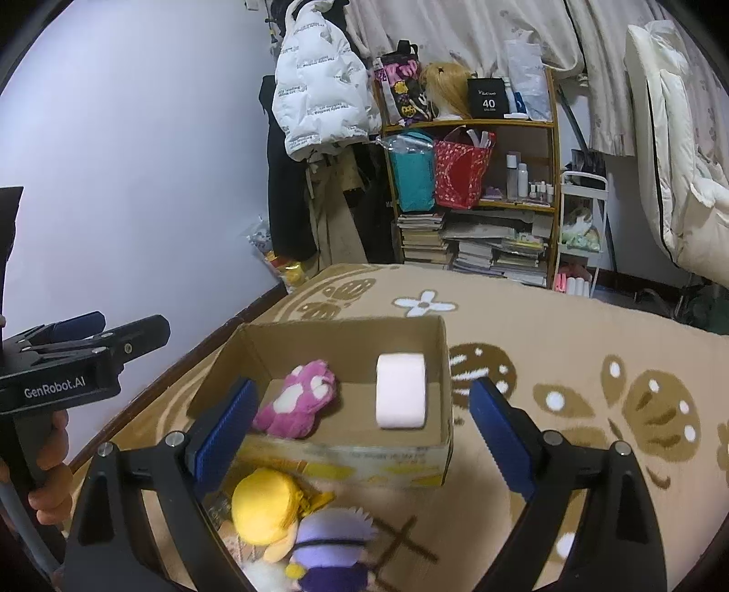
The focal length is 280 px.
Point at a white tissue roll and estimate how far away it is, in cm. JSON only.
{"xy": [401, 391], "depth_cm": 27.2}
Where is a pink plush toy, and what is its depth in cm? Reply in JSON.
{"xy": [296, 401], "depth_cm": 29.4}
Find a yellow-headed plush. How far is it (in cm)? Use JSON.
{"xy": [264, 506], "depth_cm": 19.3}
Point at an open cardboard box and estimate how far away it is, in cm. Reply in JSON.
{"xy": [346, 450], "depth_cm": 18.0}
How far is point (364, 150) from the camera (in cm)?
114.8
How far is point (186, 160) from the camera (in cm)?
88.7
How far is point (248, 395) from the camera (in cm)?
9.7
